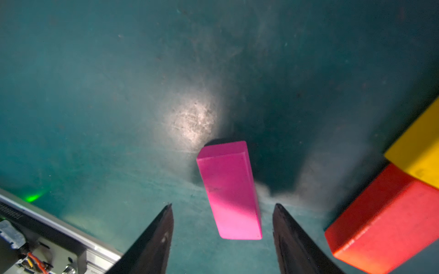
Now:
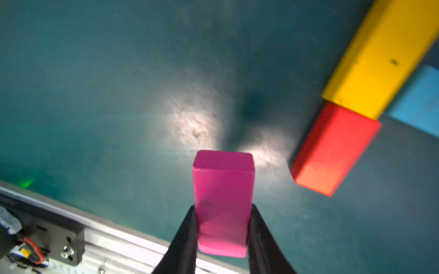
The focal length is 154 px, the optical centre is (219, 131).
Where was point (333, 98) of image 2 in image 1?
[408, 169]
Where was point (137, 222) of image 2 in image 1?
hidden
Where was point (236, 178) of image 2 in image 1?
moved
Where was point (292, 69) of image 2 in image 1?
[346, 116]
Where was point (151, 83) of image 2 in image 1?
[160, 116]
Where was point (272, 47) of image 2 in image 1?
[321, 87]
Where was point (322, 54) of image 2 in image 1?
[393, 101]
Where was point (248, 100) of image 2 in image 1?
[279, 147]
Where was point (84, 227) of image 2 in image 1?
[86, 247]
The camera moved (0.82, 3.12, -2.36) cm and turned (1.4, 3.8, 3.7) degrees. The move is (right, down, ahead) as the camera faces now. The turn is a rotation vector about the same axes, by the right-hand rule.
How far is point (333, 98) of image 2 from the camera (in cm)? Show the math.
Same point in image 1: (408, 169)
Lens distortion: small
Corrected for the turn = (408, 169) rotated by (-1.4, -3.8, -3.7) degrees = (387, 159)
Shift in y = 159 - 98 = 61 px
Pixels from centre = 159 - 131 = 28 px
Depth = (focal length × move down - pixels from centre × move ahead) / shift = (154 × 3.12 - 28 × (-2.36)) / 61 = (480.48 - (-66.08)) / 61 = 546.56 / 61 = 9.0 cm
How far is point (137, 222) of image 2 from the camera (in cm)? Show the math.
Same point in image 1: hidden, so can't triangulate
Estimated depth ≈ 17.6 cm
